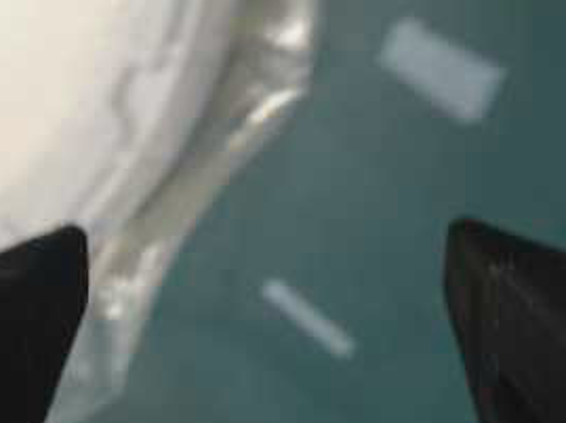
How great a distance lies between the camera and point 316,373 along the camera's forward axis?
0.686ft

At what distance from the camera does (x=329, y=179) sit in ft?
0.670

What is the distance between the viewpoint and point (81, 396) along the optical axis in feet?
0.782

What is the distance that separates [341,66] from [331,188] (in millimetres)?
18

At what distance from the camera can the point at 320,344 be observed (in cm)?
20.8

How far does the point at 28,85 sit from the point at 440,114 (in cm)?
7.9

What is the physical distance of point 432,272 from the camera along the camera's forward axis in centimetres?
19.5

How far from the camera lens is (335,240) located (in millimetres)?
204

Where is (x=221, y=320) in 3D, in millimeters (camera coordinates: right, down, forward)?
(-10, 18, 219)

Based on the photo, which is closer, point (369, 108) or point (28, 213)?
point (369, 108)

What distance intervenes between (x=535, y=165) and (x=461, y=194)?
0.039 feet

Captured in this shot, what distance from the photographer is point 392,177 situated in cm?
19.8

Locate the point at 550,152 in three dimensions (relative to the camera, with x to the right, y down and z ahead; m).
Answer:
(0.036, -0.008, 0.183)

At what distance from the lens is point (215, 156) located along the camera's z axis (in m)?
0.215

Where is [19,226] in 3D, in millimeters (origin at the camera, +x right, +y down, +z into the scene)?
(-46, 3, 241)

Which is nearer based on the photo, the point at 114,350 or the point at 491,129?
the point at 491,129

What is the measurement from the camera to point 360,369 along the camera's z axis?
20.4 centimetres

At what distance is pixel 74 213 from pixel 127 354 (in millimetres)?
26

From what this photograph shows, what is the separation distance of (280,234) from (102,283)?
0.038 m

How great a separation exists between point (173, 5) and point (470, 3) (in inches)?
2.01
